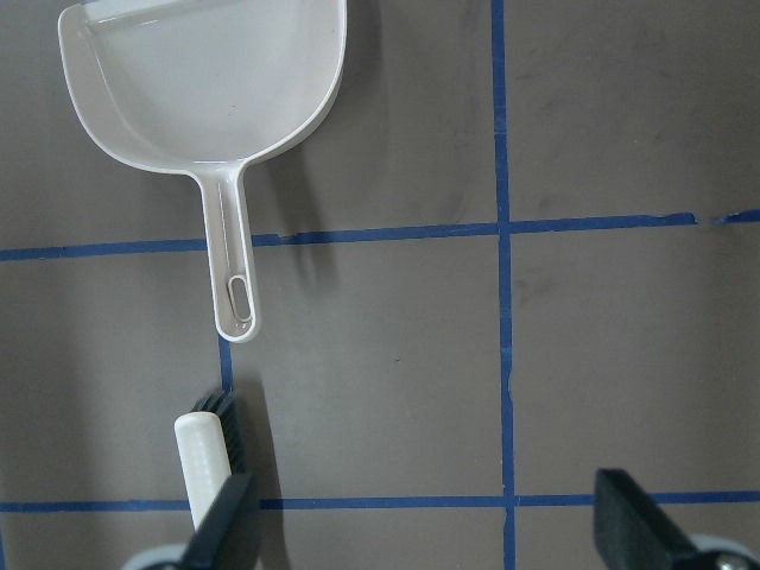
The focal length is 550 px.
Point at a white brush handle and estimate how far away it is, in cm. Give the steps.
Location: (198, 434)
Opposite edges: (183, 472), (228, 463)
Size in the image = √((228 - 183)² + (472 - 463)²) = 46 px
True size ≈ 3.8 cm
Depth = focal length × true size / size in the image = 550 × 3.8 / 46 = 45.4 cm
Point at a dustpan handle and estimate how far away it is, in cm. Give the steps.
Location: (226, 213)
Opposite edges: (218, 173), (241, 341)
Size in the image = √((241 - 218)² + (341 - 173)²) = 170 px
True size ≈ 12.4 cm
Depth = focal length × true size / size in the image = 550 × 12.4 / 170 = 40.1 cm
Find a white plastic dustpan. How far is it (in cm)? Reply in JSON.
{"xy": [198, 89], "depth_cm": 45.9}
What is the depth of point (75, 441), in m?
0.505
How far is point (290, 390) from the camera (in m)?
0.483
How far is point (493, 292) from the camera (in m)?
0.462
